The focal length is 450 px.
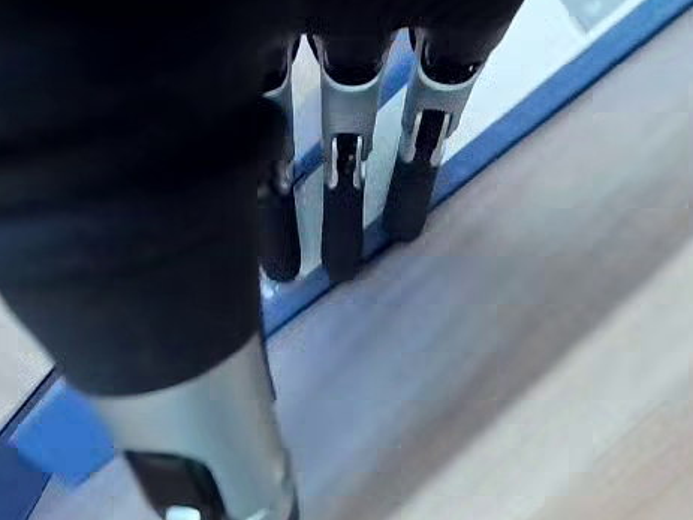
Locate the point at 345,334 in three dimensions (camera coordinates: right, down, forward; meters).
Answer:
(-0.001, 0.022, 0.132)

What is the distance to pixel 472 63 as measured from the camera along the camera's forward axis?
0.409ft

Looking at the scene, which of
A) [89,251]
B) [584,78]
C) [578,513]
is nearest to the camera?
[89,251]

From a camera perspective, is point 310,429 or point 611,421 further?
point 310,429

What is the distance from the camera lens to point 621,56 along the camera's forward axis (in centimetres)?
13.8

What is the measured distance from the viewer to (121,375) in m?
0.06

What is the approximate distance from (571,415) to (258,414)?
50mm

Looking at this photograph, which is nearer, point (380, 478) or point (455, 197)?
point (380, 478)

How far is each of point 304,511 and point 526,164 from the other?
0.11 metres

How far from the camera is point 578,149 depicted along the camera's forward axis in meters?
0.12

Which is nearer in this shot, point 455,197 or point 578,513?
point 578,513

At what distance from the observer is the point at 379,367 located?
0.11 metres

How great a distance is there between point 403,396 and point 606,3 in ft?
0.40

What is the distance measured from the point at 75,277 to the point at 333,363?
0.279 ft

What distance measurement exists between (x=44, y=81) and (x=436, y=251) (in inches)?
4.28

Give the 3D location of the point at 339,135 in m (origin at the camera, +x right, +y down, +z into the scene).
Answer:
(-0.003, -0.039, 0.149)

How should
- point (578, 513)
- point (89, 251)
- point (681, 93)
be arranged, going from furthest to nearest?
point (681, 93), point (578, 513), point (89, 251)

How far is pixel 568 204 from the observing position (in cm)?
11.1

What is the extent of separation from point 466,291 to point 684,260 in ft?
0.13

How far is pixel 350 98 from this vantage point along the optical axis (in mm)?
143

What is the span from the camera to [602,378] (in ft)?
0.25

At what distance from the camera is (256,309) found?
0.07 m

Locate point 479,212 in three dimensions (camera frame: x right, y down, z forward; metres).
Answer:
(0.037, -0.013, 0.136)
